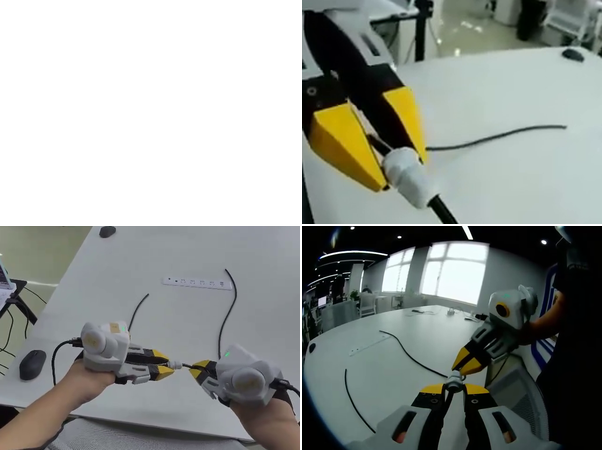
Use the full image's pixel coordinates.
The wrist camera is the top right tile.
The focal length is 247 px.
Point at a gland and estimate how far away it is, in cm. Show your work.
Pixel: (405, 174)
Edge pixels: (393, 149), (423, 208)
Apparent span = sqrt((423 - 393)^2 + (208 - 149)^2) = 66 px
Physical span ≈ 3.3 cm
Depth = focal length * physical span / apparent span = 247 * 3.3 / 66 = 12.3 cm
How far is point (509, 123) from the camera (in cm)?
49.0
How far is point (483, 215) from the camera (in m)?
0.319
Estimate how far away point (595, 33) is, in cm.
278.9
